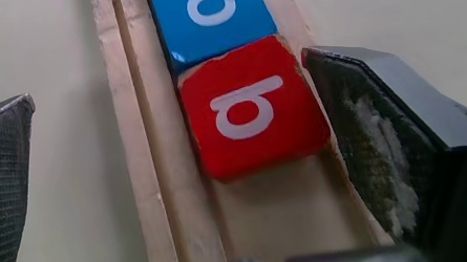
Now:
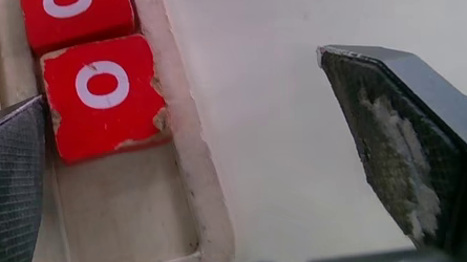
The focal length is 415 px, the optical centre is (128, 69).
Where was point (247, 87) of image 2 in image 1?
out of view
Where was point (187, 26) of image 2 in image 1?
hidden
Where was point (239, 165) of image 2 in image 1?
out of view
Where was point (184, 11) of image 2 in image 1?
hidden
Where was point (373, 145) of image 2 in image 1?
on the gripper
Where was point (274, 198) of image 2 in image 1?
out of view
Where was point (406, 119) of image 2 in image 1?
on the gripper
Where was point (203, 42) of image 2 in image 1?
hidden
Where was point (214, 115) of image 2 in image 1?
hidden
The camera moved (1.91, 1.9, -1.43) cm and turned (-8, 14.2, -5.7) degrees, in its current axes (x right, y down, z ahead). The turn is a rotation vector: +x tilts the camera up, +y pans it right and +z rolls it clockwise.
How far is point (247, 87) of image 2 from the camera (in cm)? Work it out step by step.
In image 1: out of view, so can't triangulate
Estimated depth ~ 12.7 cm
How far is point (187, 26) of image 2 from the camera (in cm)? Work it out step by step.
In image 1: hidden, so can't triangulate
Estimated depth ~ 13.2 cm
